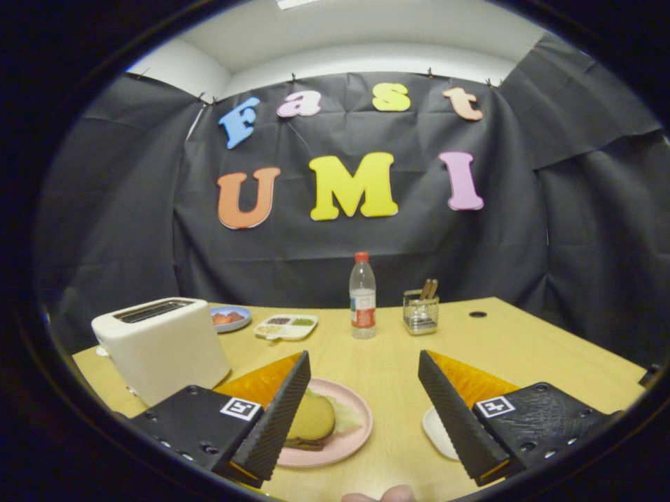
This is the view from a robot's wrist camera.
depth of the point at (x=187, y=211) ~0.924 m
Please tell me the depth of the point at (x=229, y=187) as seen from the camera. ~0.966 m
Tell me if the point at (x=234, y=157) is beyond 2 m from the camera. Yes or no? no
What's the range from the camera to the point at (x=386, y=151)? ~0.887 m
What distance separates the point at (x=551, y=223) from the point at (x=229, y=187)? ~1.532 m
